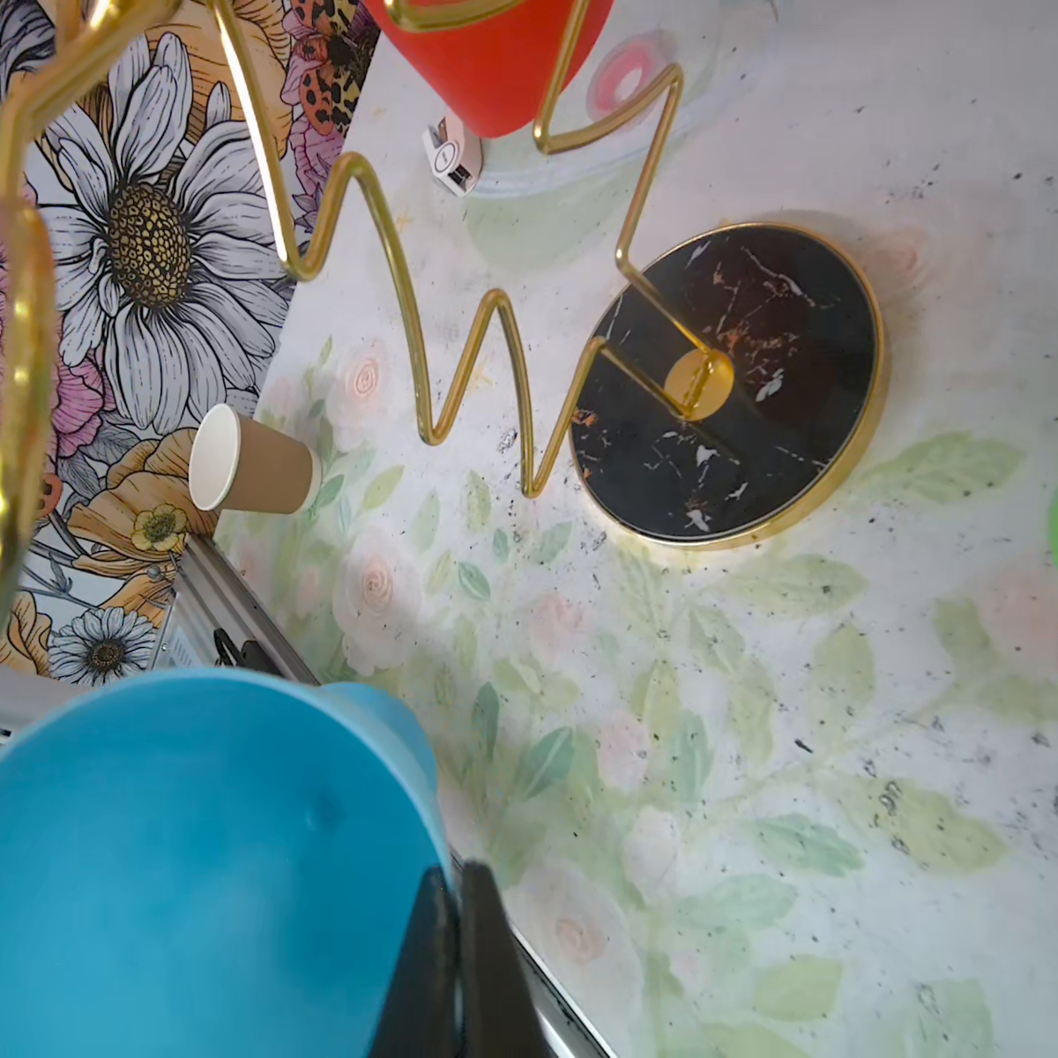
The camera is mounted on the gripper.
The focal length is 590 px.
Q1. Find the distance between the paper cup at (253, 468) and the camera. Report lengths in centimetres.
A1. 50.1

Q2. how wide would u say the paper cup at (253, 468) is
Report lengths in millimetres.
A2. 73

